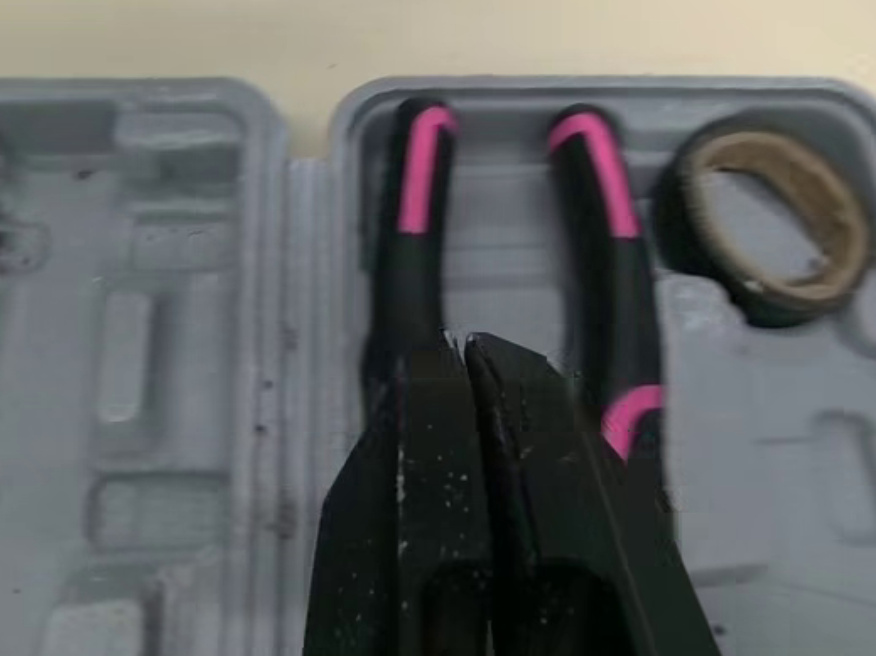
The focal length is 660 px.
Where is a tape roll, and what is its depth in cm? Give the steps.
Location: (694, 245)
Endpoints: (675, 161), (856, 289)
Apparent span = sqrt((856 - 675)^2 + (289 - 161)^2) = 222 px
Actual span ≈ 4.3 cm
Depth = focal length * actual span / apparent span = 660 * 4.3 / 222 = 12.8 cm
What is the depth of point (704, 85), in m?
0.135
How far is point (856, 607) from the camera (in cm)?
11.4
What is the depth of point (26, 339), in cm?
12.4
